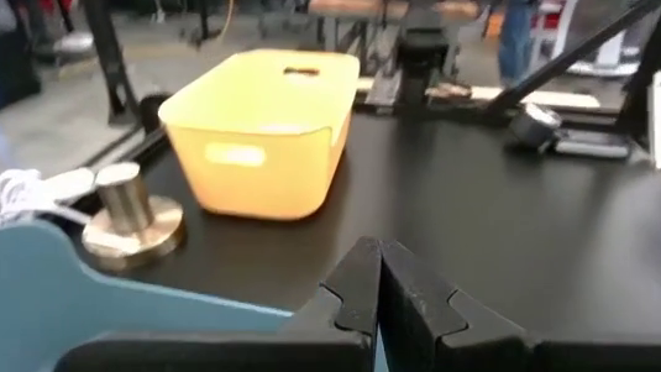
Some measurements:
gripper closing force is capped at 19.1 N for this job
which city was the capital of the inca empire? cusco
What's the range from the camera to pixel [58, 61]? 189.2 in
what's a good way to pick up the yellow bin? grip it by the rim or one of the handle cutouts, and don't squeeze the thin walls too hard.
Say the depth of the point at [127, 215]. 18.1 in
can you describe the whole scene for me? a black gripper points out over a dark tabletop with a yellow plastic bin and a brass-colored metal piece with a round base on it. a light blue curved thing sits in the lower left, and some white cable is bunched up at the left edge. behind the table is a blurry workshop-like space with a concrete-looking floor and assorted equipment.
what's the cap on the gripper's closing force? 19.1 N
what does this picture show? it's a gripper's view of a black table holding an open yellow bin and a few other items, with a cluttered room behind it.
